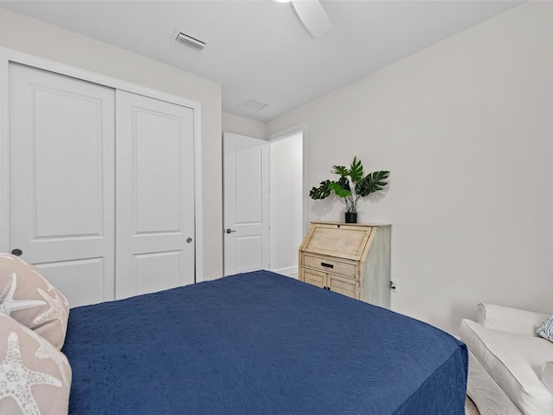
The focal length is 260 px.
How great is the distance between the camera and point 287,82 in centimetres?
296

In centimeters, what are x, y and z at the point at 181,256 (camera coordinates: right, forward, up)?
(-99, 273, -51)

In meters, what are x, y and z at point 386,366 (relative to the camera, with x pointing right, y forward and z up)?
(0.35, 0.83, -0.51)

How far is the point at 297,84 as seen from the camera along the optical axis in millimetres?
3009

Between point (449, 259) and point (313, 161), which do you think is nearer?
point (449, 259)

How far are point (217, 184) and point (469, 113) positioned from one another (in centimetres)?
245

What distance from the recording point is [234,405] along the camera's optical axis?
661mm

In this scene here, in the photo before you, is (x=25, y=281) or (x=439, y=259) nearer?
(x=25, y=281)

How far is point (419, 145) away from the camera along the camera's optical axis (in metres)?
2.41

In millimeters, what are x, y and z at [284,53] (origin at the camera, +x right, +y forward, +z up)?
(77, 2406, 1421)

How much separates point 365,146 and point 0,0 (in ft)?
10.4

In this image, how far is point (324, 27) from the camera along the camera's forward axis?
1.72 meters

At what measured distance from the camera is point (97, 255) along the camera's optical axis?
227cm

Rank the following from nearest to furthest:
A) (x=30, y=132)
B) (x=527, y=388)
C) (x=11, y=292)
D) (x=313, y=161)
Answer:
(x=11, y=292) < (x=527, y=388) < (x=30, y=132) < (x=313, y=161)

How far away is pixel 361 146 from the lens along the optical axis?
290cm

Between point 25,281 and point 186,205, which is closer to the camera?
point 25,281

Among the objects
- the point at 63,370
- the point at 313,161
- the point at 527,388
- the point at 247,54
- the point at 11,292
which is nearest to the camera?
the point at 63,370

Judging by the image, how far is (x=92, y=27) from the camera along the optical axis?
209cm

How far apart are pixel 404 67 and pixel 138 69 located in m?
2.53

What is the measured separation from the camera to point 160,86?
8.49 ft

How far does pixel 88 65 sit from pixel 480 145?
328cm

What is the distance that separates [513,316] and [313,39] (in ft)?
8.17

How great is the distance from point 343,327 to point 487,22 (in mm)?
2520
